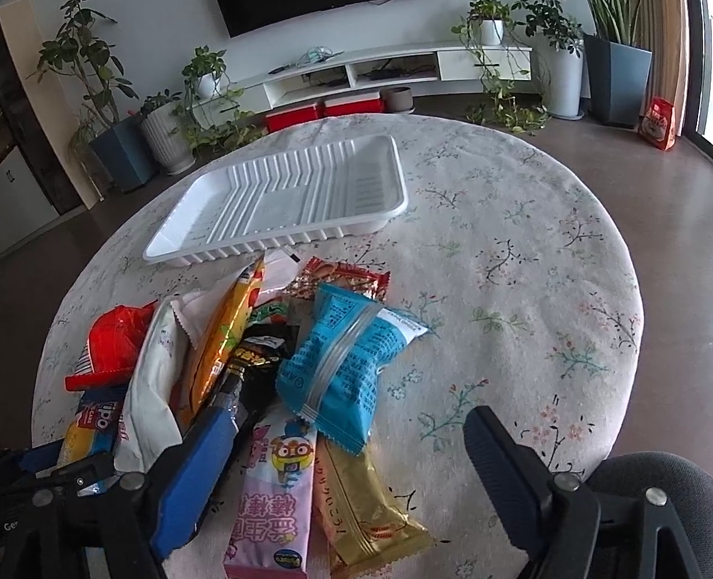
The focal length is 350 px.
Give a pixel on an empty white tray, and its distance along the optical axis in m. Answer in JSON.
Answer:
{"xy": [287, 201], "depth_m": 0.393}

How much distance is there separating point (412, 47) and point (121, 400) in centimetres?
210.0

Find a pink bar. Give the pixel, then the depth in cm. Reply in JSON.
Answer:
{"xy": [277, 503], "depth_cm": 13.5}

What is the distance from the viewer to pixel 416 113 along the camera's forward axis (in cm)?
187.2

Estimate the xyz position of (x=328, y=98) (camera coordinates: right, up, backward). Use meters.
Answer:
(-0.166, 1.190, -1.946)

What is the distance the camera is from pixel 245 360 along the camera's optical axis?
19.9 centimetres

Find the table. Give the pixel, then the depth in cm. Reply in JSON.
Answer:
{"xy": [517, 276], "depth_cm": 24.5}

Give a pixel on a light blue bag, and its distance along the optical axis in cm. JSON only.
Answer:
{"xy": [347, 360], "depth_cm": 17.1}

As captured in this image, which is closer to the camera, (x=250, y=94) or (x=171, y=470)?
(x=171, y=470)

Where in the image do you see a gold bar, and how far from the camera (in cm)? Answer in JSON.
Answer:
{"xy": [368, 508], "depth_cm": 13.5}

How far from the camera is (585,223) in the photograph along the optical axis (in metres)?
0.271

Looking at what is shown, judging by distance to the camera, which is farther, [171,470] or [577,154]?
[577,154]

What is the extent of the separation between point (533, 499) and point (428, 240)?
25.2 centimetres

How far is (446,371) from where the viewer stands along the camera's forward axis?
0.203 metres

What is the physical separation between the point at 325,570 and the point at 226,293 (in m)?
0.177

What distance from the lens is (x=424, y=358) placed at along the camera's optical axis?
0.699ft

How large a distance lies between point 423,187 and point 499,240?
118mm

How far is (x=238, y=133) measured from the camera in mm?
1914

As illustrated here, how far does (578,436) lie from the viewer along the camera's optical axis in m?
0.147

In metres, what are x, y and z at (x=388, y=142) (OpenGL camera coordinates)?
(0.039, 0.177, -0.396)

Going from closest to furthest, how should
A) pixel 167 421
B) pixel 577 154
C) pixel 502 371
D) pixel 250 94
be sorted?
pixel 167 421 → pixel 502 371 → pixel 577 154 → pixel 250 94

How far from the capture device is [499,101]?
1612mm
